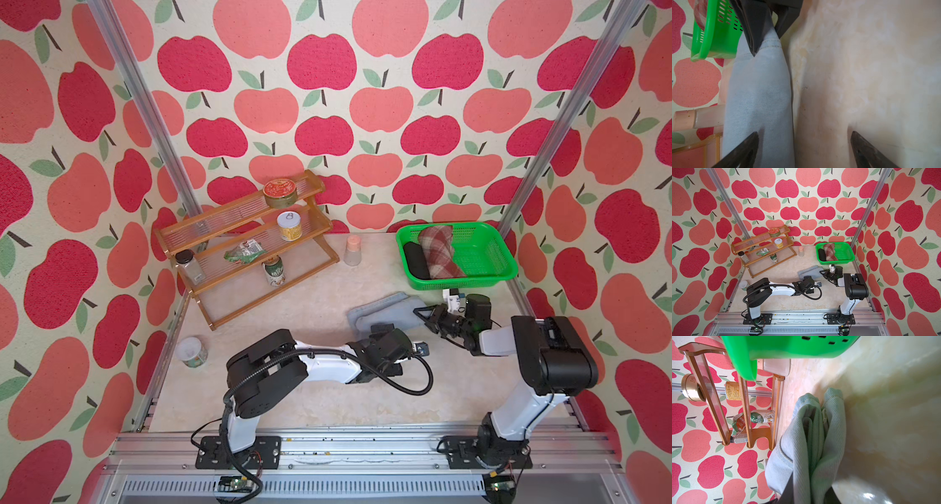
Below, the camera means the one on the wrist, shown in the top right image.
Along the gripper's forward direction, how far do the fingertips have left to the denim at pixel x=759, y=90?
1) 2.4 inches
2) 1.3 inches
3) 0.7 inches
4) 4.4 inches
2
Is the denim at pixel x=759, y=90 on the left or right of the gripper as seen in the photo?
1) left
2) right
1
